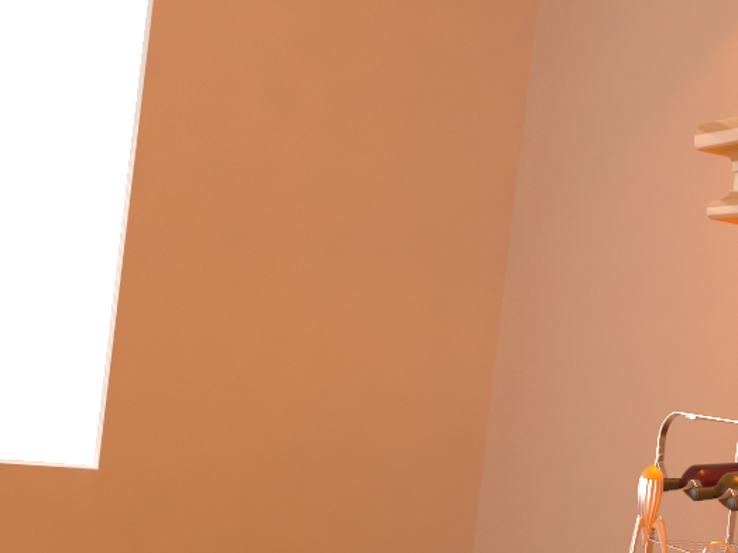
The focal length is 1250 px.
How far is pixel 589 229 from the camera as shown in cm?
339

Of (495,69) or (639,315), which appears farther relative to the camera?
(495,69)

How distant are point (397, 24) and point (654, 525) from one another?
1997 millimetres

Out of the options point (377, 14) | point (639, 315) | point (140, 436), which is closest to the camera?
point (639, 315)

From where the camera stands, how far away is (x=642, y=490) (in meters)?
2.15

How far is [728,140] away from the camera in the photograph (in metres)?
1.65

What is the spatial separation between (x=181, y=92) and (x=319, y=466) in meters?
1.12

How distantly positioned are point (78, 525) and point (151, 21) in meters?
1.36

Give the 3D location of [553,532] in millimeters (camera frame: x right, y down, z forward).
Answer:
(501, 696, 3341)

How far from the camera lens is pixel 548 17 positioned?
3799mm

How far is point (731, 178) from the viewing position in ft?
9.21

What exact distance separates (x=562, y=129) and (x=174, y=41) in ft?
3.63

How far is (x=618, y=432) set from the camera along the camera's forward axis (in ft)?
10.2

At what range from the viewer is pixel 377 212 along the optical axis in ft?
12.1

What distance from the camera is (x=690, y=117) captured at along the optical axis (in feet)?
9.84

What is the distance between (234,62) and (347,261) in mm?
635

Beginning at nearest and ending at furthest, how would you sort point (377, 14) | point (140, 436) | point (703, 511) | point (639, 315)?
point (703, 511) < point (639, 315) < point (140, 436) < point (377, 14)

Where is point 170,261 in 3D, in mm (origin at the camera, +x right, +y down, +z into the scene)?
(-539, -38, 3485)

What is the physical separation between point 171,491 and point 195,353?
39 cm

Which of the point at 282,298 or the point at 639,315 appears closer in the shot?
the point at 639,315

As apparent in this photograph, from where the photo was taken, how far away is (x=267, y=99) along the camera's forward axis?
141 inches

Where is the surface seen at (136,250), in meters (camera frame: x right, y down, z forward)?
(-0.62, -0.07, 3.46)

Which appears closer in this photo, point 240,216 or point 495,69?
point 240,216
